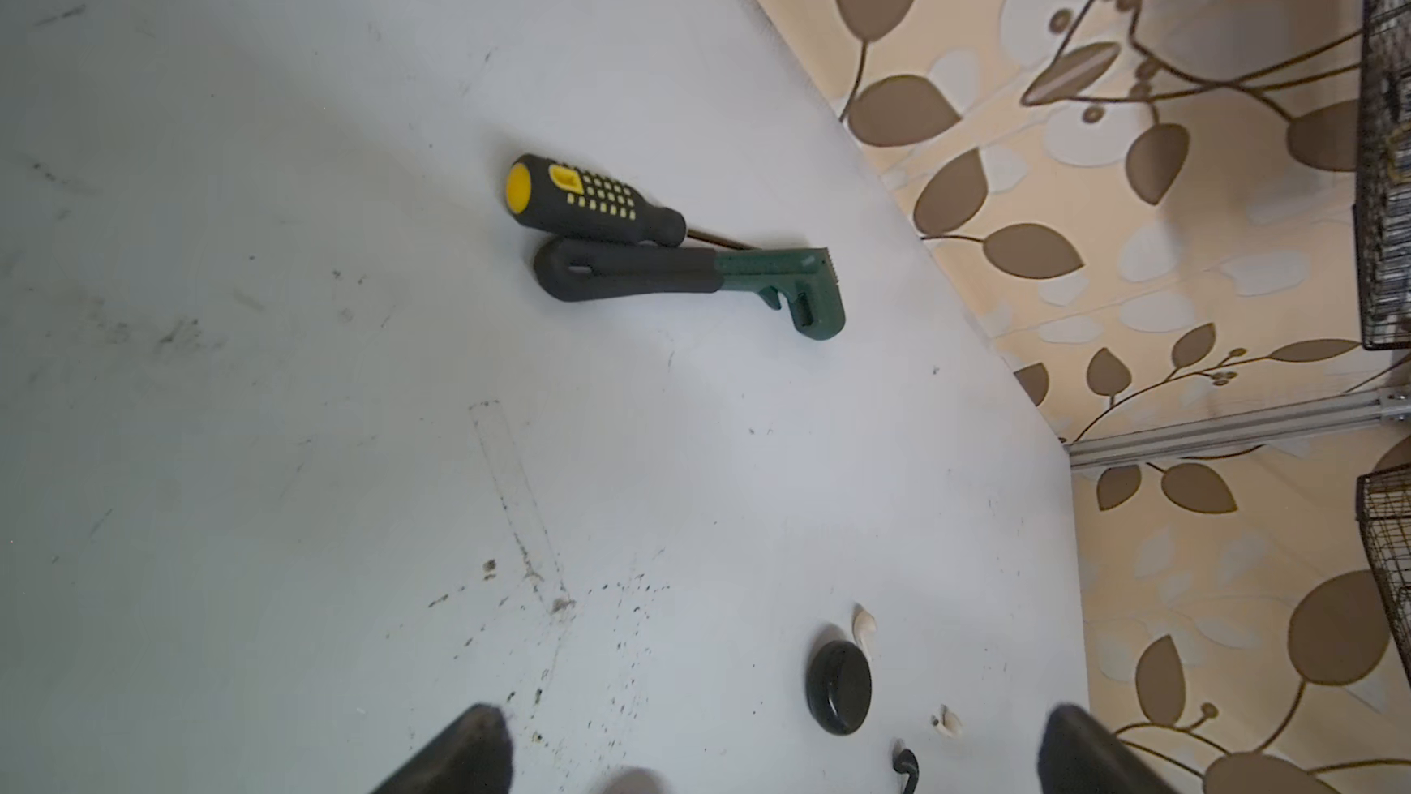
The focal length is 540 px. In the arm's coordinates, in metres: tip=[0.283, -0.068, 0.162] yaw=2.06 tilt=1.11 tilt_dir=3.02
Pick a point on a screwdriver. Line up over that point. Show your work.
Screwdriver: at (564, 199)
Going straight down, the gripper lands at: (435, 698)
Gap right in the picture: about 0.001 m
Gap up in the picture: about 0.178 m
Picture right, in the arm's axes = (cos(yaw), sin(yaw)) = (cos(2.06), sin(2.06)) = (-0.470, 0.883)
Picture up, in the arm's axes = (-sin(yaw), cos(yaw)) = (-0.883, -0.470)
Move = gap right * picture right + gap up * picture up = 0.001 * (-0.470, 0.883) + 0.178 * (-0.883, -0.470) = (-0.158, -0.083) m
Target = tip + move = (0.283, -0.068) + (-0.158, -0.083) = (0.125, -0.151) m
Distance to move = sqrt((-0.158)^2 + (-0.083)^2) = 0.178 m
Lined up before moving (within 0.02 m)? 0.178 >= 0.02, so no
